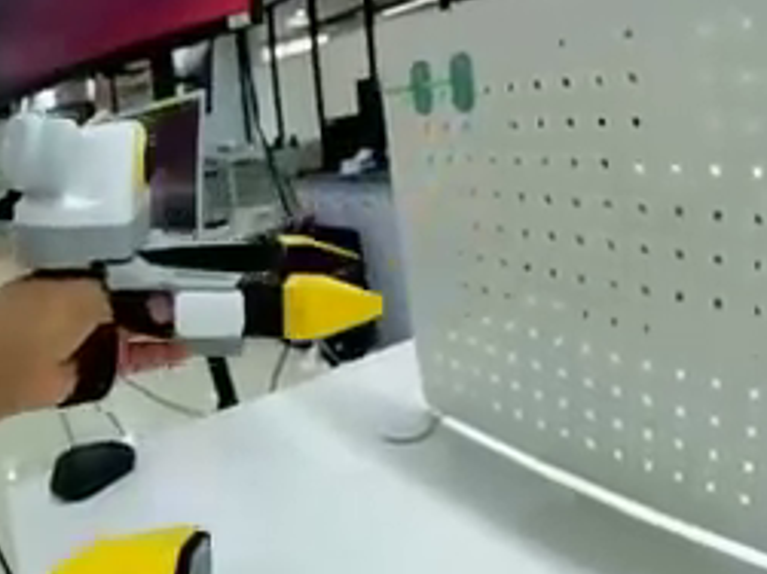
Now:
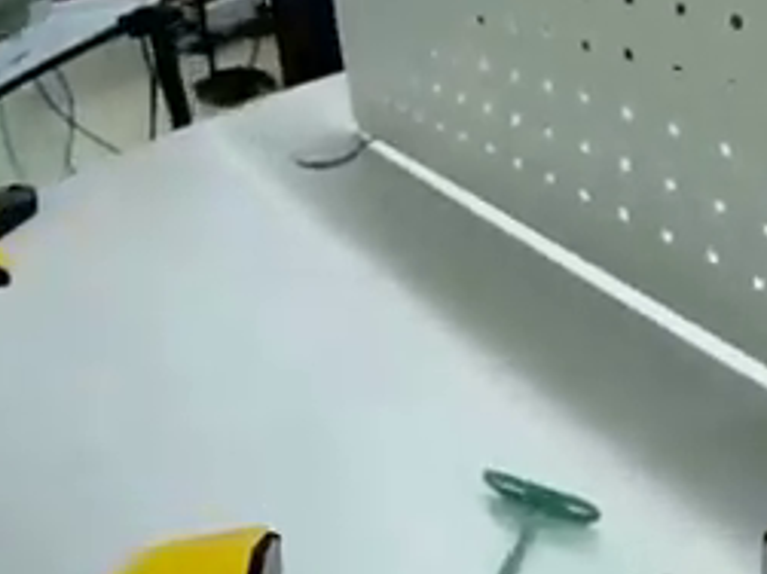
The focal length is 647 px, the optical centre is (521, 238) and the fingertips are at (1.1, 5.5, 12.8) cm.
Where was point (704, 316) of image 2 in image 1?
[749, 537]
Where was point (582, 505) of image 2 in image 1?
out of view
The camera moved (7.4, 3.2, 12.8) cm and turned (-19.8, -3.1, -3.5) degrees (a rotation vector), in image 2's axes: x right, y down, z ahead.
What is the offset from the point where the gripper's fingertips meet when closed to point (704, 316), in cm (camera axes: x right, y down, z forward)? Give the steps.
Same point in image 1: (749, 537)
Lens distortion: too large to triangulate
Estimated depth: about 28.6 cm
Right of the camera: about 8.4 cm
Down from the camera: about 3.5 cm
Offset = (right, down, depth) - fingertips = (8.4, 3.5, 28.6) - (1.1, 5.5, 12.8) = (7.3, -2.0, 15.8) cm
Would closing now pinch that exact spot? no
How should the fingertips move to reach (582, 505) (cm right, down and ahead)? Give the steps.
Same point in image 1: out of view, so can't triangulate
Estimated depth: about 21.1 cm
Right of the camera: about 2.1 cm
Down from the camera: about 9.3 cm
Offset = (right, down, depth) - fingertips = (2.1, 9.3, 21.1) - (1.1, 5.5, 12.8) = (1.0, 3.8, 8.3) cm
Would closing now pinch that exact spot? no
